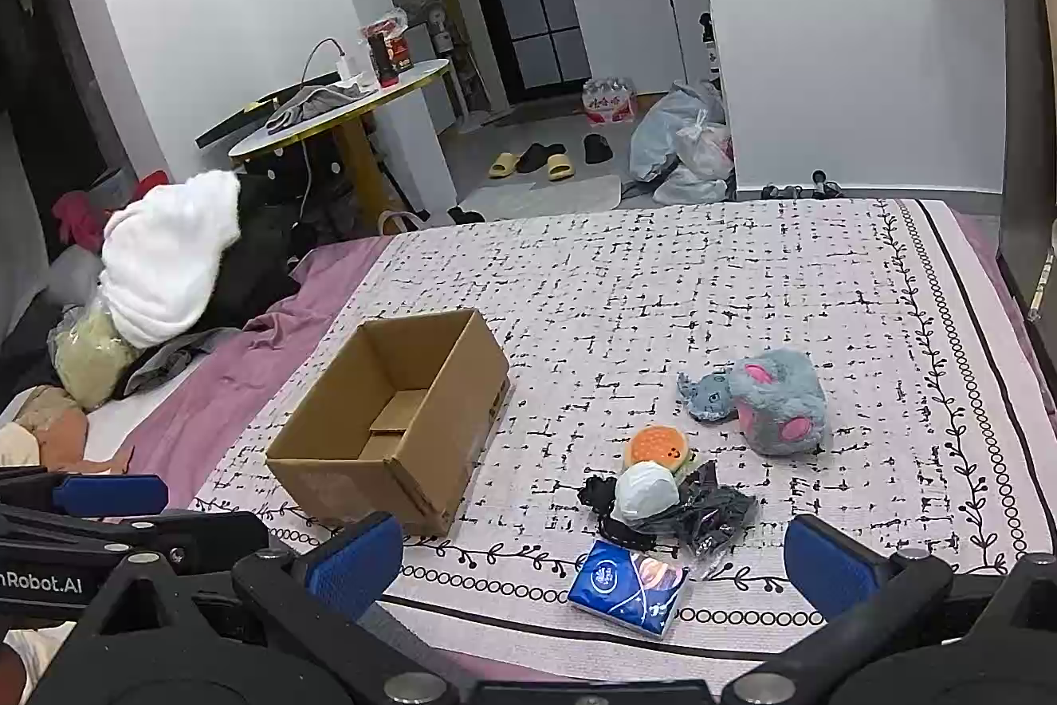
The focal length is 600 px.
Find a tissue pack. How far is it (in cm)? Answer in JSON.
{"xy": [630, 586], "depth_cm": 39.4}
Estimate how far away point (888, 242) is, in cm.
68.7
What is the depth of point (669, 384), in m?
0.582
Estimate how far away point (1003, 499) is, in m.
0.371
